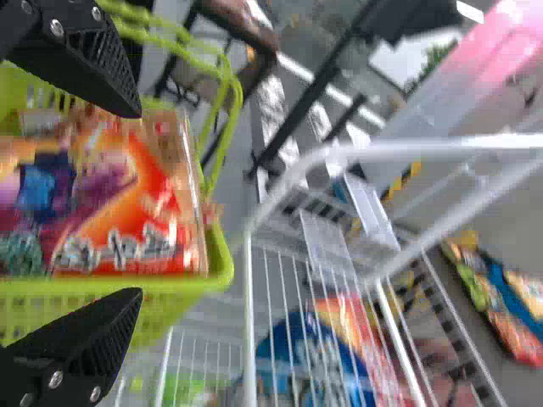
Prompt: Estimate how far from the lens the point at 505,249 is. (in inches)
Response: Around 64.3 in

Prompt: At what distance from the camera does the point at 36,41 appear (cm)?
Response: Around 9.6 cm

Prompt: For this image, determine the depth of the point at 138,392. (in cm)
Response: Around 72.5 cm

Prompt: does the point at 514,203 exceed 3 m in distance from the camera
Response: No

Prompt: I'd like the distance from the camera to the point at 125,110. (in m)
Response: Around 0.146 m

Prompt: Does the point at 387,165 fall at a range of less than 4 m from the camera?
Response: Yes

